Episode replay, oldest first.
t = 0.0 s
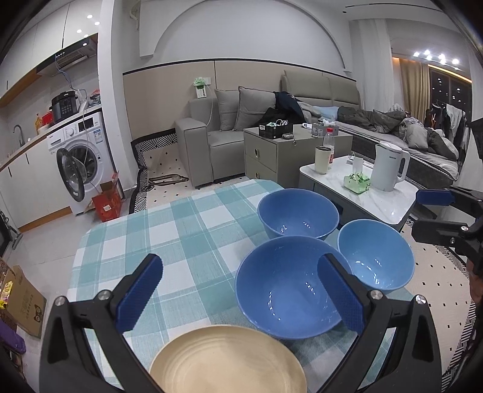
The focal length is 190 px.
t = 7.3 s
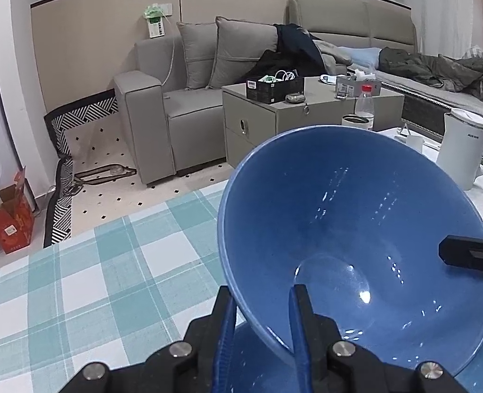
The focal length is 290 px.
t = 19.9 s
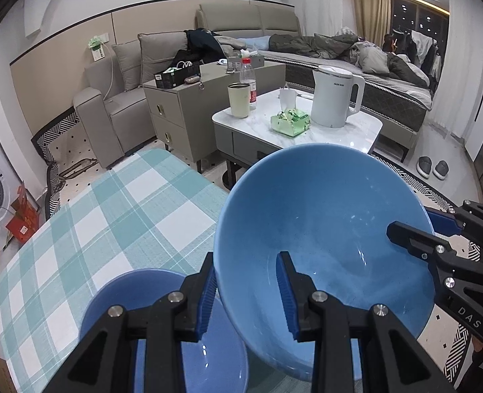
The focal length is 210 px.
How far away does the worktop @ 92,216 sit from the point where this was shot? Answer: about 0.347m
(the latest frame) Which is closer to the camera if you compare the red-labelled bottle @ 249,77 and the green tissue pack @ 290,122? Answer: the green tissue pack
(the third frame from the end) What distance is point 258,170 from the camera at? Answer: about 1.230m
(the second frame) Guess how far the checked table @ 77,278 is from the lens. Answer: about 0.393m
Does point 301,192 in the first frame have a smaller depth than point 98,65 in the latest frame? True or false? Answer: true
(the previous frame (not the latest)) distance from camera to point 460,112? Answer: about 0.658m
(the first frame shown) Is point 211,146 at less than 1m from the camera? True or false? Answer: false
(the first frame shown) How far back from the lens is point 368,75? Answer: about 2.165m
